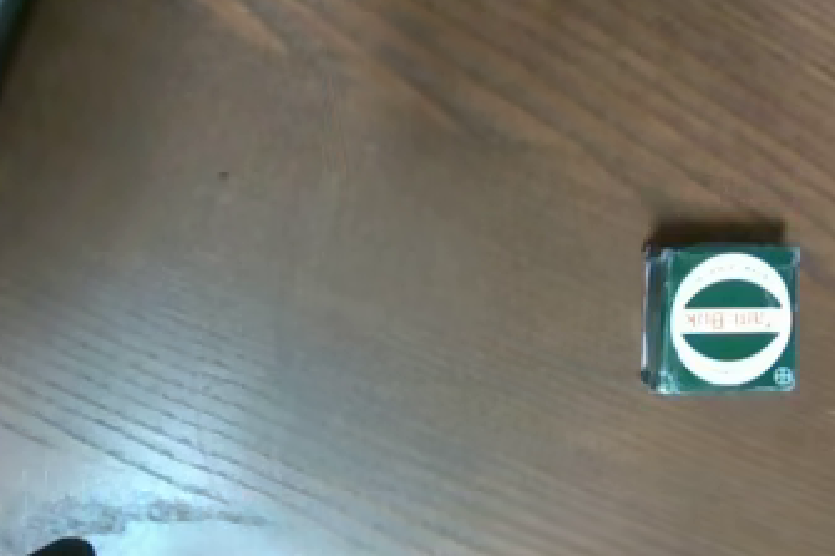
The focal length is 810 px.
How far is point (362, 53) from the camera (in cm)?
33.5
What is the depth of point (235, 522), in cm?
33.8
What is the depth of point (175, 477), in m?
0.333
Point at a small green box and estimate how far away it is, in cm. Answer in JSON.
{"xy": [721, 287], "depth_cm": 34.2}
